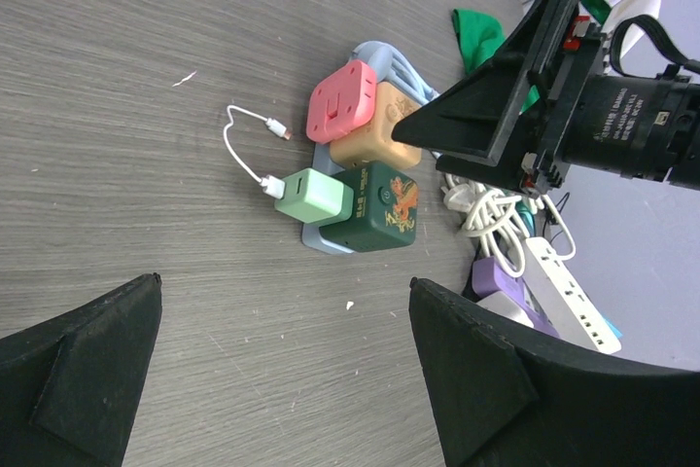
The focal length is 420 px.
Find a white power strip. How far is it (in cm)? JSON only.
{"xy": [581, 326], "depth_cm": 48.7}
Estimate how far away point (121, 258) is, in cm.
27.1
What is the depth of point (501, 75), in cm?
25.2
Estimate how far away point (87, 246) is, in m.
0.26
